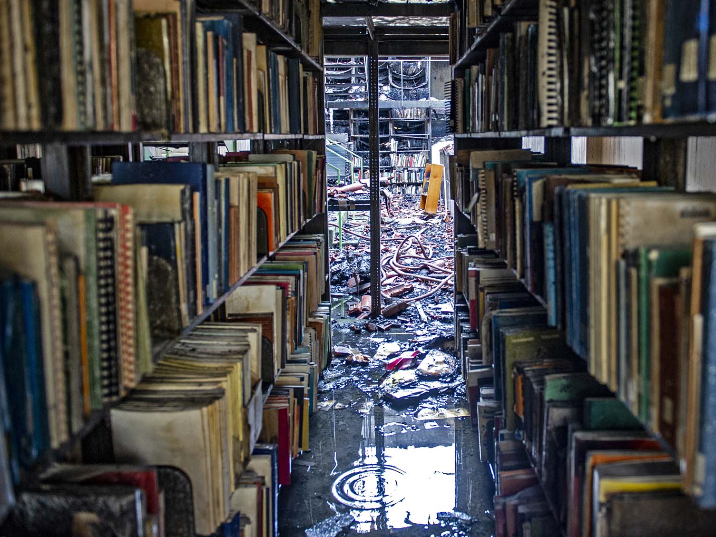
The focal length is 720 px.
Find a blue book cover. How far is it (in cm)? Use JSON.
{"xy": [711, 368], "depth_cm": 73.7}
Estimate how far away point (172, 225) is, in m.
1.215
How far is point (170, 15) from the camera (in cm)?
128.2
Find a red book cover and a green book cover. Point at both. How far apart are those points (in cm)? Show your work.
Red book cover: at (284, 447), depth ≈ 213.0 cm
Green book cover: at (645, 274), depth ≈ 90.0 cm
Gap in the image plane ≈ 93.1 cm
Depth gap = 213.0 − 90.0 = 123.0 cm
Total distance = √(gap in the image plane² + depth gap²) = √(93.1² + 123.0²) = 154.3 cm
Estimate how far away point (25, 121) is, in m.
0.914
